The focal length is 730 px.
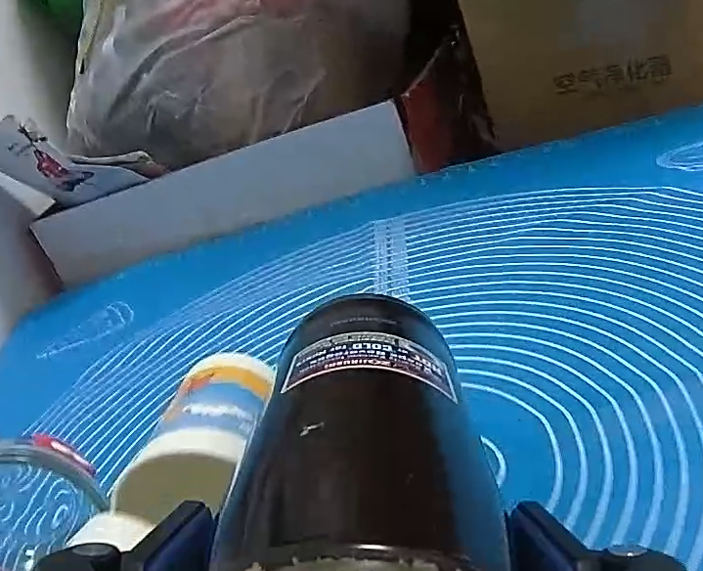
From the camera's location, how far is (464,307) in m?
0.39

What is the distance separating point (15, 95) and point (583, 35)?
0.56m

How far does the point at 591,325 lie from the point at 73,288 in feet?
1.67

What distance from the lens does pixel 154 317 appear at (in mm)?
521

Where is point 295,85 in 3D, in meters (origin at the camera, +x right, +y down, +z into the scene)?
(-0.047, -0.167, 0.596)

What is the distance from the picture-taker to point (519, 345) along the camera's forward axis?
345 millimetres

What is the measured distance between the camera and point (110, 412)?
422 millimetres

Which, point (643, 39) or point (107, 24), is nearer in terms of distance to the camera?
point (643, 39)

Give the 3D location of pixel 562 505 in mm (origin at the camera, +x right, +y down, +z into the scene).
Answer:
(77, 80, 251)

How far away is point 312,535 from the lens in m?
0.11

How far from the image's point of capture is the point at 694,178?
0.43m

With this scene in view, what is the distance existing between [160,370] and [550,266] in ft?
0.80

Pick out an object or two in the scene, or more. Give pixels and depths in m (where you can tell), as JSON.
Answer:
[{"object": "tall dark thermos-style cup", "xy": [363, 446], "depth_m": 0.130}, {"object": "glass jar", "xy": [11, 505]}, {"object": "white bottle", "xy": [197, 436]}]

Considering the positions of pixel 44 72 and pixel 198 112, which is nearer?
pixel 198 112

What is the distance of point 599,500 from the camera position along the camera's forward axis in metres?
0.25

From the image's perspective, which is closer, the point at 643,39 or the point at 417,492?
the point at 417,492

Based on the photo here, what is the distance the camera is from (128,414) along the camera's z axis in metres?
0.41

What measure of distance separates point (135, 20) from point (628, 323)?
532 mm
